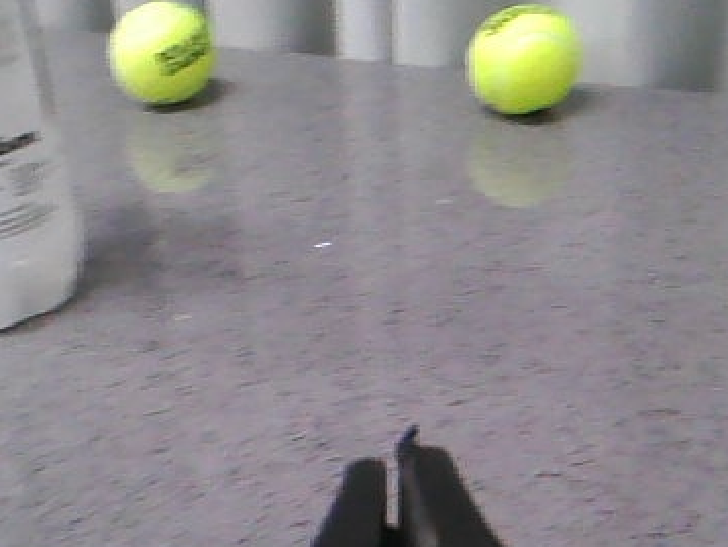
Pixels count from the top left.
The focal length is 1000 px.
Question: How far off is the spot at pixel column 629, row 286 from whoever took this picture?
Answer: 45.0cm.

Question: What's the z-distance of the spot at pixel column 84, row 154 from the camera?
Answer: 62.8cm.

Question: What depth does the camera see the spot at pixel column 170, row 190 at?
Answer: 57.5cm.

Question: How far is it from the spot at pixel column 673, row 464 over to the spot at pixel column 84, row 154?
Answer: 42.0cm.

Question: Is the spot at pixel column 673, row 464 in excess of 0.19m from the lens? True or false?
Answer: True.

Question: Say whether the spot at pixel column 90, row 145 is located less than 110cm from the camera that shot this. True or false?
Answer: True.

